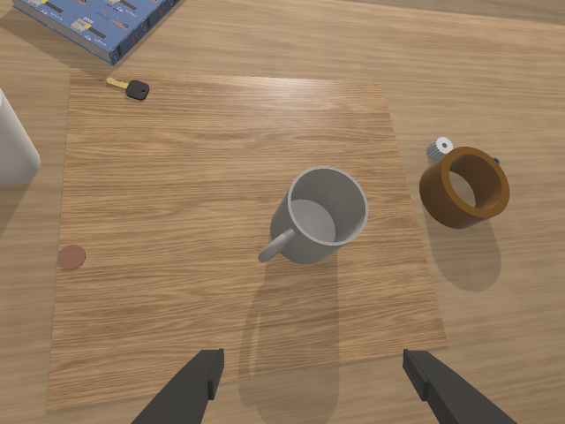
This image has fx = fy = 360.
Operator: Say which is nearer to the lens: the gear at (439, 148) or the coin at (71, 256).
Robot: That would be the coin.
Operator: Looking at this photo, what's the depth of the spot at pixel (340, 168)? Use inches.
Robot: 18.5in, roughly.
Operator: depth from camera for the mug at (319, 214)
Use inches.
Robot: About 17.2in.
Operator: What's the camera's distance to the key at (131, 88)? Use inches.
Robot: Around 17.3in.
